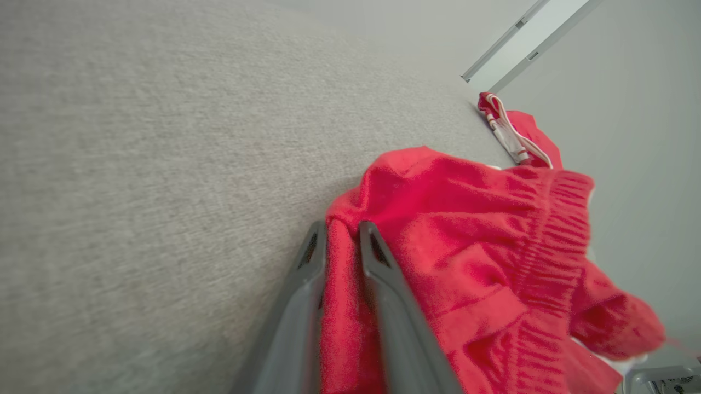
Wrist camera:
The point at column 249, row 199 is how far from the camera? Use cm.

About 11.3 cm

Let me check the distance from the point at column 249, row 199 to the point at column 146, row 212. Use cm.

About 3.6 cm

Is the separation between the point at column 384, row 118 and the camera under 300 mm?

Yes

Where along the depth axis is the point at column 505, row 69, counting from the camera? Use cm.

About 101.9 cm

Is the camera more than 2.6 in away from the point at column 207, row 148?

Yes

